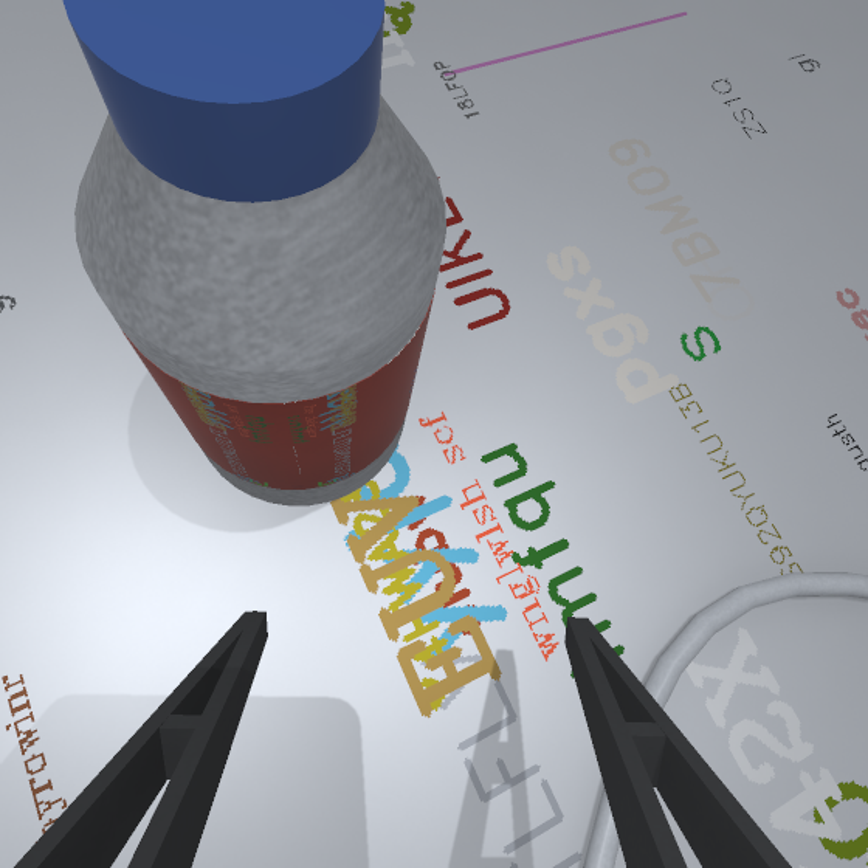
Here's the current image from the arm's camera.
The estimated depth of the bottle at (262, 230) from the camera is seven centimetres.
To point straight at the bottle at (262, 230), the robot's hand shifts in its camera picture up.
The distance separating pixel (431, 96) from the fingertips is sixteen centimetres.
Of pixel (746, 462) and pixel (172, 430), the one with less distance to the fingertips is pixel (172, 430).
